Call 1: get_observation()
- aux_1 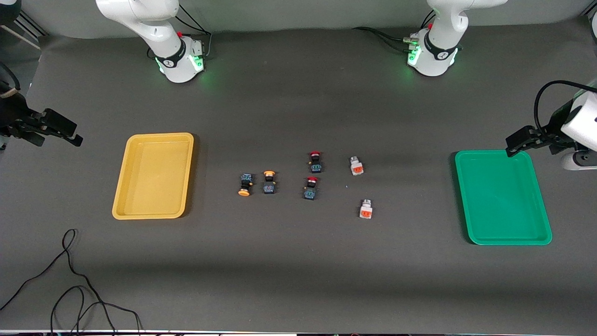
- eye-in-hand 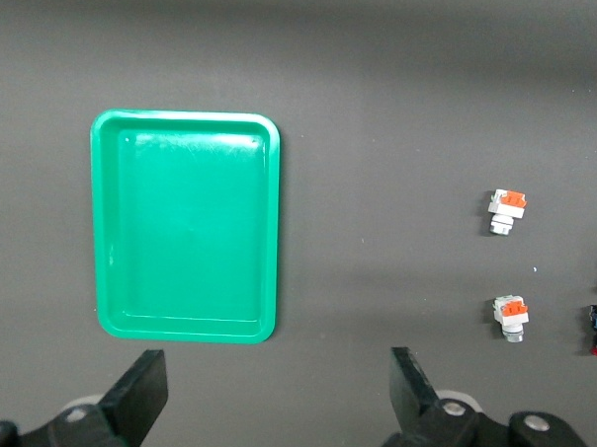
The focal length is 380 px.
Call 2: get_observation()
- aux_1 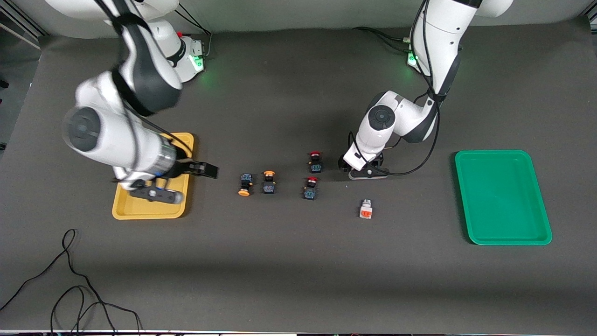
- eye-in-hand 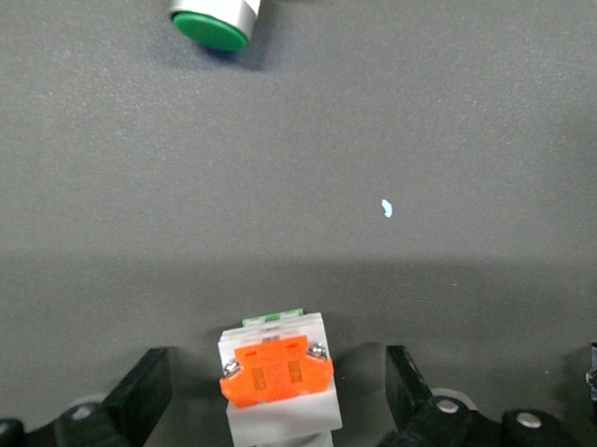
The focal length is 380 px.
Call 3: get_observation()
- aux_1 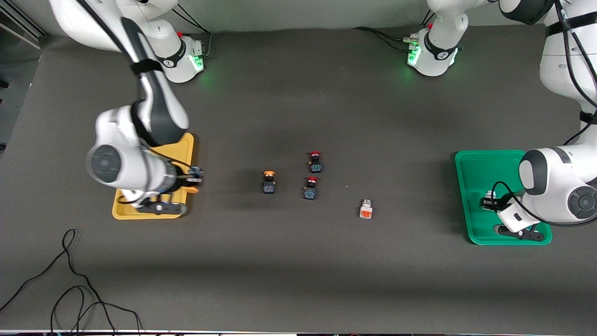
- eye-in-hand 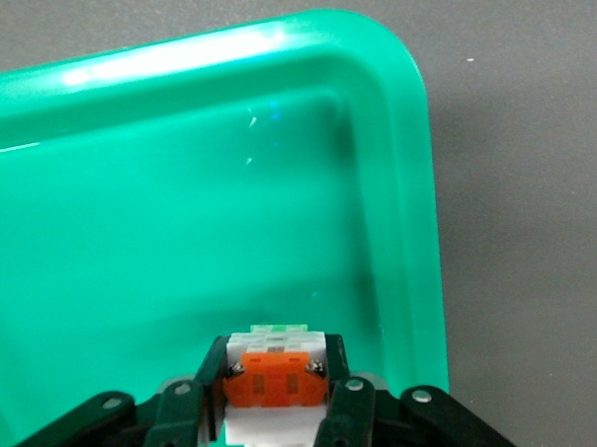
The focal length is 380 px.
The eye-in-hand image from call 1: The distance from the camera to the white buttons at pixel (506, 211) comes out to five hundred thirty-one millimetres.
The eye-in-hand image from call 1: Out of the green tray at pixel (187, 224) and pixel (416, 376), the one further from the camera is the green tray at pixel (187, 224).
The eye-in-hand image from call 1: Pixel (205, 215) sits five hundred seventy millimetres from the camera.
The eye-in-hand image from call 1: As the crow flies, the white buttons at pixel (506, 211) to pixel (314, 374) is three hundred seventy-five millimetres.
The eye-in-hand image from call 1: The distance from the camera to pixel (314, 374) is five hundred ninety-eight millimetres.
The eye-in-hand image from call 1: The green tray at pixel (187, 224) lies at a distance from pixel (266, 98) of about two hundred nineteen millimetres.
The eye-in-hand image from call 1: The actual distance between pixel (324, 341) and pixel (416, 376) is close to four hundred eighty-seven millimetres.
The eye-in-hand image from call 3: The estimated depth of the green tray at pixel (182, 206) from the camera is one hundred seventy-eight millimetres.
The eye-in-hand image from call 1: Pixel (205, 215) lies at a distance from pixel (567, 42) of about five hundred sixty-seven millimetres.
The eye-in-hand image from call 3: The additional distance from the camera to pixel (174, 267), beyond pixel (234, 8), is thirty-four millimetres.
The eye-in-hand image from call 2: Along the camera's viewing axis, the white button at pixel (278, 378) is one hundred twenty-four millimetres out.
